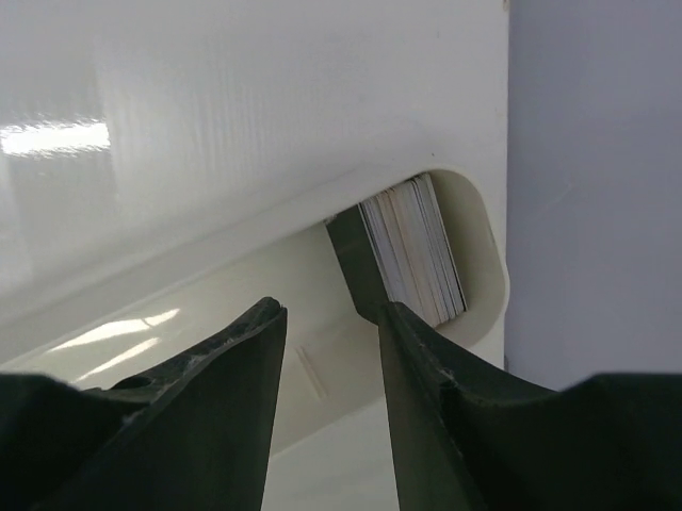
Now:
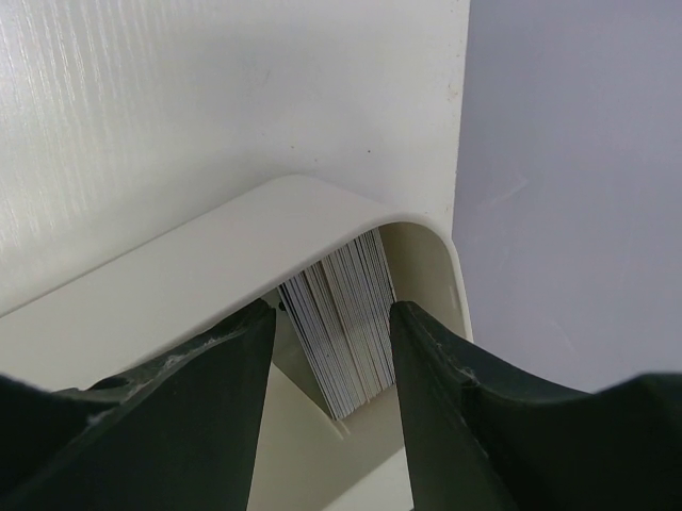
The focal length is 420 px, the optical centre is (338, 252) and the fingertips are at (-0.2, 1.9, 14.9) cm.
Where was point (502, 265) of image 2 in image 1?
[554, 256]
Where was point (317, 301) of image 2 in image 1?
[388, 228]
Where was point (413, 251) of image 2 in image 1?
[457, 202]
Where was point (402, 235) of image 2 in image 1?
[448, 189]
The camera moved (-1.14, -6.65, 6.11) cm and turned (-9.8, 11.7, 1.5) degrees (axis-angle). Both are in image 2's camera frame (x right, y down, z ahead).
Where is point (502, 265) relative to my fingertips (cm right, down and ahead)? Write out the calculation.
In image 1: (554, 256)
Lens distortion: small
Without the rotation = (554, 256) rotated by (9.8, -11.7, -1.5) degrees = (456, 182)
Shift in y = 182 - 265 = -83 px
Pixels from centre = 182 - 252 = -70 px
Depth = (focal length × move down - pixels from centre × move ahead) / shift = (420 × (-6.65) - (-70) × 6.11) / (-83) = (-2793 - (-427.7)) / (-83) = -2365.3 / (-83) = 28.5 cm
Right of the camera = (x - centre x) × depth / focal length = (502 - 338) × 28.5 / 420 = 11.1 cm
Down from the camera = (y - centre y) × depth / focal length = (265 - 252) × 28.5 / 420 = 0.9 cm
Offset = (right, down, depth) - fingertips = (11.1, 0.9, 28.5) - (-0.2, 1.9, 14.9) = (11.3, -1.0, 13.6) cm
Would closing now pinch that exact spot? no
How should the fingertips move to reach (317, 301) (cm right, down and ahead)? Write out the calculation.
In image 1: (388, 228)
Lens distortion: small
Without the rotation = (388, 228) rotated by (9.8, -11.7, -1.5) degrees = (300, 154)
Shift in y = 154 - 301 = -147 px
Pixels from centre = 154 - 252 = -98 px
Depth = (focal length × move down - pixels from centre × move ahead) / shift = (420 × (-6.65) - (-98) × 6.11) / (-147) = (-2793 - (-598.78)) / (-147) = -2194.22 / (-147) = 14.9 cm
Right of the camera = (x - centre x) × depth / focal length = (317 - 338) × 14.9 / 420 = -0.7 cm
Down from the camera = (y - centre y) × depth / focal length = (301 - 252) × 14.9 / 420 = 1.7 cm
Offset = (right, down, depth) - fingertips = (-0.7, 1.7, 14.9) - (-0.2, 1.9, 14.9) = (-0.5, -0.2, 0.0) cm
Would closing now pinch that exact spot? yes
